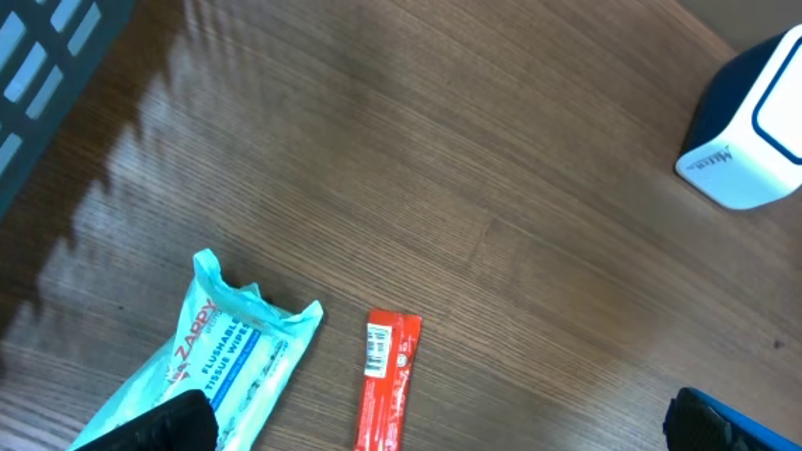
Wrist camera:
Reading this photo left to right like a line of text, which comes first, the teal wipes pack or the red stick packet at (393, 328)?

the teal wipes pack

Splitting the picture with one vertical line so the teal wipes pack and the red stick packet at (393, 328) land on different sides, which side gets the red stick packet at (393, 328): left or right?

right

